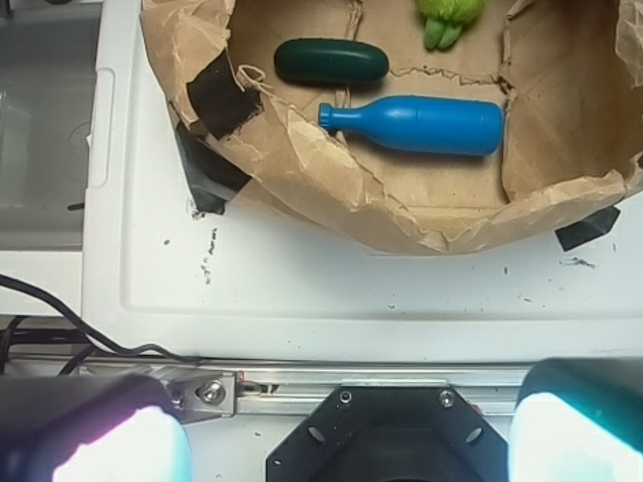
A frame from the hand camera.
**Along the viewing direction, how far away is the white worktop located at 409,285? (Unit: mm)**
The camera is 283 millimeters from the white worktop located at 409,285.

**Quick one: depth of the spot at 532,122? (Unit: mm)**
The camera is 285 millimeters from the spot at 532,122.

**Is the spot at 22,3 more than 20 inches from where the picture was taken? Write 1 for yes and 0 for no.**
0

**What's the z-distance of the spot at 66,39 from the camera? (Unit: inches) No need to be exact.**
13 inches or so.

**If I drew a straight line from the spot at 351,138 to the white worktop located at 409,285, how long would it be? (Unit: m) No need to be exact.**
My estimate is 0.10 meters.

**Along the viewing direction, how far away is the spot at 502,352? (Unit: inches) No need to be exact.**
Approximately 11 inches.

